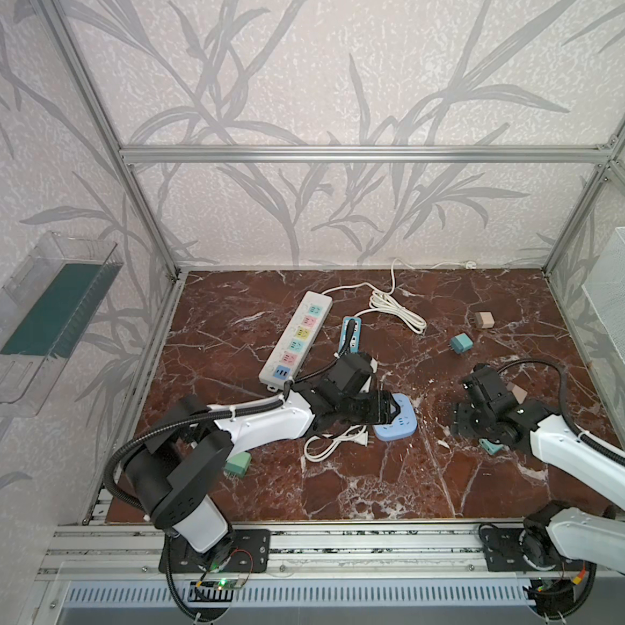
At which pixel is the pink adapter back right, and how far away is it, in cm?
(484, 319), 109.0 cm
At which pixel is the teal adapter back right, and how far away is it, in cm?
(460, 343), 104.2 cm
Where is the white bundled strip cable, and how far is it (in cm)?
(382, 301), 112.3 cm
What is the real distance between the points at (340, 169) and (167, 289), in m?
0.678
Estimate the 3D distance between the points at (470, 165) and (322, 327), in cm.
58.3
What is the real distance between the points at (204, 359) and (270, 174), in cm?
52.0
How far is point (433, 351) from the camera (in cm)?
105.6
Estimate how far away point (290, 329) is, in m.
1.070
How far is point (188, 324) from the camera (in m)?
1.119
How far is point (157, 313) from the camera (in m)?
1.205
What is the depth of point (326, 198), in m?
1.102
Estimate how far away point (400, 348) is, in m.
1.063
